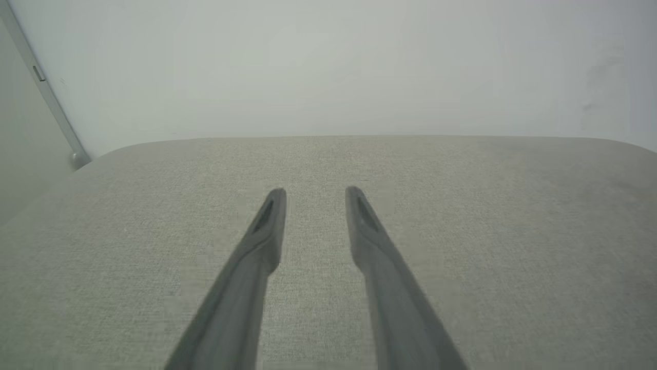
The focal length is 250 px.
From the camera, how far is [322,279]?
8.41 inches

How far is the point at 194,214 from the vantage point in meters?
0.278

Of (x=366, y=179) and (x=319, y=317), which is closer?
(x=319, y=317)

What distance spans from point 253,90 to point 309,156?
32.3 centimetres

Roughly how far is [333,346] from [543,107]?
2.629 ft

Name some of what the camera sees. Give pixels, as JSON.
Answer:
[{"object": "slim grey strip", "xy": [46, 97]}]

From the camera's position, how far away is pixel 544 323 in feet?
0.608

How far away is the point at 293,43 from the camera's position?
22.10 inches

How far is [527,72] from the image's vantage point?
60.0 cm

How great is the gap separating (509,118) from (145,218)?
32.37 inches

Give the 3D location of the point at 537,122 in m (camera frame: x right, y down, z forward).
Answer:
(0.574, -0.149, 0.672)

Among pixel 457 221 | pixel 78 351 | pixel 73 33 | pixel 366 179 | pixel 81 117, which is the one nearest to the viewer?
pixel 78 351

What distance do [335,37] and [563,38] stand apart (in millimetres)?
539

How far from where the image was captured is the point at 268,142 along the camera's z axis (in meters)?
0.460

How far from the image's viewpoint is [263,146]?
0.444 m

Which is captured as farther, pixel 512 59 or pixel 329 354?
pixel 512 59

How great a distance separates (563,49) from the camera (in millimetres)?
572

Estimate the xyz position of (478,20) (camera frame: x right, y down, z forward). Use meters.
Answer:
(0.332, -0.345, 0.541)
